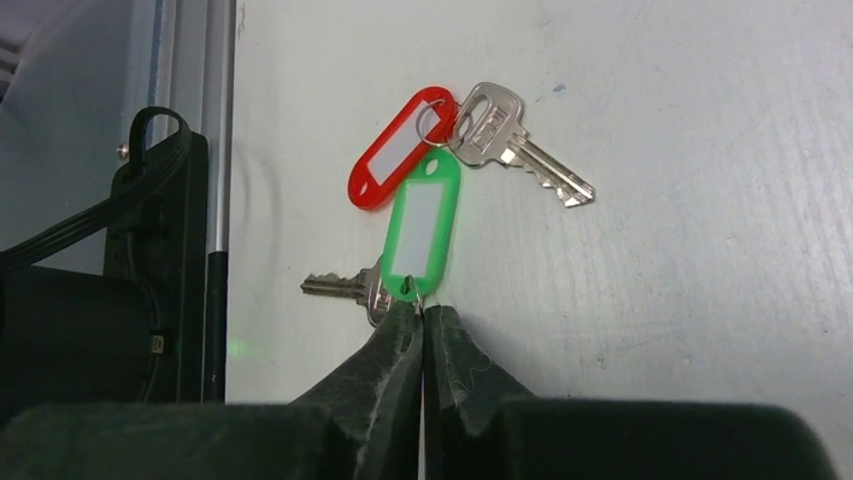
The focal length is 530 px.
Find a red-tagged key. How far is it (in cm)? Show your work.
Pixel: (396, 152)
Endpoints: (349, 198), (451, 96)
Size in pixels = √((451 - 349)² + (198 - 96)²) = 144 px
Physical size ≈ 4.8 cm
Distance from the camera = focal length × physical size / size in pixels = 530 × 4.8 / 144 = 17.7 cm
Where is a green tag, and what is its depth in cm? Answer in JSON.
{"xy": [417, 243], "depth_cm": 15.9}
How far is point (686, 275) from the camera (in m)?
0.119
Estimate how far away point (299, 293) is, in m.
0.188
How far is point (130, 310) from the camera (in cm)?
20.3
